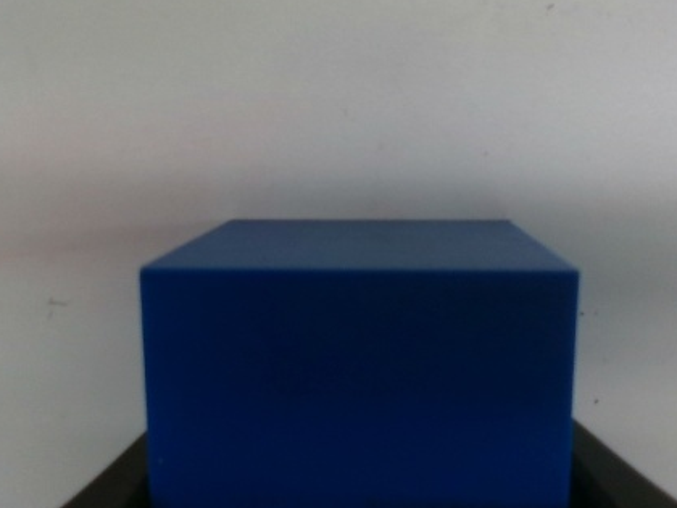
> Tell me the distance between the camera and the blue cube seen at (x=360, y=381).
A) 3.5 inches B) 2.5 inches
A
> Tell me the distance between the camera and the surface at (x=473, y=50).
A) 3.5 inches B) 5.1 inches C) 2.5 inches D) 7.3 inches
B
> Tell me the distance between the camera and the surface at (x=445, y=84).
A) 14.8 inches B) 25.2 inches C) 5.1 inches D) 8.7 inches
C
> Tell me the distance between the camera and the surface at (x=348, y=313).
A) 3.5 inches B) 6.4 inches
A
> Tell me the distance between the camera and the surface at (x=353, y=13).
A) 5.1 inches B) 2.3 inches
A
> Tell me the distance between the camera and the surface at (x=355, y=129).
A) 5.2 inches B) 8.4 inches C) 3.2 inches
A
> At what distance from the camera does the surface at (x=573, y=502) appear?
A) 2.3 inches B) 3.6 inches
B
